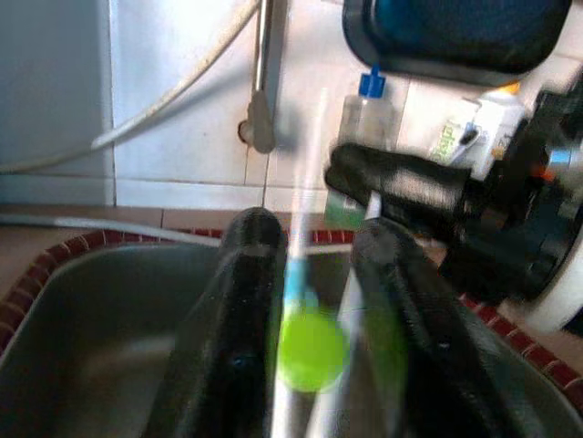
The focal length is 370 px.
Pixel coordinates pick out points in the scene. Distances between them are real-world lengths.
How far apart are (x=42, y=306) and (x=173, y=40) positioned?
0.306 meters

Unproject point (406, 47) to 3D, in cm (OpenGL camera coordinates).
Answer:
(13.8, 21.1, -44.9)

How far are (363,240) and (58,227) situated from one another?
39.3 centimetres

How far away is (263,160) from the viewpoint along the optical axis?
19.73 inches

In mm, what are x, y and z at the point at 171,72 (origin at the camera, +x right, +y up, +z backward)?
(-143, 171, -426)

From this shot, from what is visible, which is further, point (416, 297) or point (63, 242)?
point (63, 242)

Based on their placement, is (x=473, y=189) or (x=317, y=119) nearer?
(x=473, y=189)

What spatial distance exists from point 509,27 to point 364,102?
0.201 metres

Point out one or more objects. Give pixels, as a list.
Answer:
- toothbrush (305, 343)

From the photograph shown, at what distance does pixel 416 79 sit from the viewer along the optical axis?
0.531 m

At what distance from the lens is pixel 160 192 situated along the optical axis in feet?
1.550

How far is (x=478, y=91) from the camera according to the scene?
1.775 ft

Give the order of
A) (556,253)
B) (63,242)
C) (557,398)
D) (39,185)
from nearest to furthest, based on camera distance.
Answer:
(556,253) → (557,398) → (63,242) → (39,185)

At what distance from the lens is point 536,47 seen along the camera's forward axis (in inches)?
18.24

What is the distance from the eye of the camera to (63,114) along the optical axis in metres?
0.408

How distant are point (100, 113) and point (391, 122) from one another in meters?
0.387

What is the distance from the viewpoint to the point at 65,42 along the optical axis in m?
0.387

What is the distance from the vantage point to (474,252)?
5.92 inches
